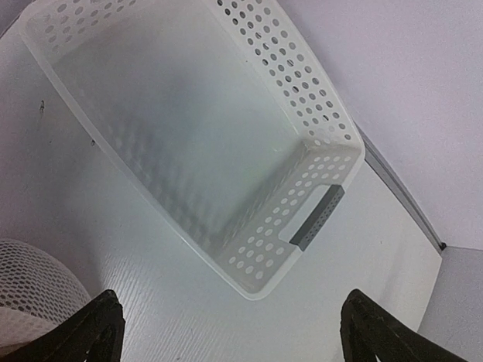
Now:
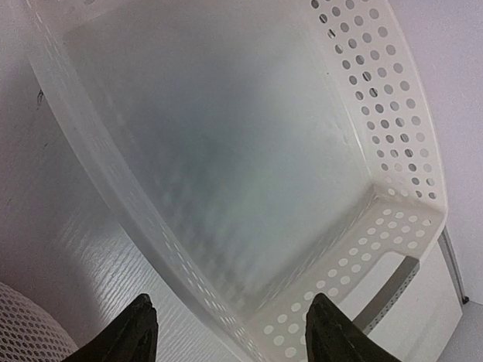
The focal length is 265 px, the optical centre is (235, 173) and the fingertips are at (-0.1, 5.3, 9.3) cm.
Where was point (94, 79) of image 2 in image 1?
[78, 92]
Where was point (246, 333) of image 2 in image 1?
[217, 265]
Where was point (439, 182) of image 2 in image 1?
[348, 125]
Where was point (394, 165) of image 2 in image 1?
[312, 120]
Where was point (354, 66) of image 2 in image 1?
[263, 51]
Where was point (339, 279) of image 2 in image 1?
[281, 213]
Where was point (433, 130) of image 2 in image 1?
[329, 85]
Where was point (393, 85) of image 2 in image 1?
[293, 59]
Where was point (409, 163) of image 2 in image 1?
[322, 115]
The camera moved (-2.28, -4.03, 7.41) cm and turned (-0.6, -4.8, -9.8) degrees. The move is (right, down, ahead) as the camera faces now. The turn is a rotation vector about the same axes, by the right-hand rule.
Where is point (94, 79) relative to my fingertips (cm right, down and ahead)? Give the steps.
Same point in image 1: (78, 92)
Lens distortion: too large to triangulate
Depth by eye ≈ 14.8 cm
Right of the camera ≈ -9.2 cm
Down from the camera ≈ -6.2 cm
Offset = (right, down, depth) - fingertips = (-9.2, -6.2, 14.8) - (-0.1, 5.3, 9.3) = (-9.1, -11.5, 5.5) cm
Would the fingertips close on that exact spot? no
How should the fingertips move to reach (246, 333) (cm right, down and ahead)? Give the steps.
Same point in image 1: (217, 265)
Lens distortion: too large to triangulate
Depth by eye ≈ 18.7 cm
Right of the camera ≈ 0.9 cm
Down from the camera ≈ 12.9 cm
Offset = (right, down, depth) - fingertips = (0.9, 12.9, 18.7) - (-0.1, 5.3, 9.3) = (1.0, 7.6, 9.4) cm
Would the fingertips close on that exact spot? no
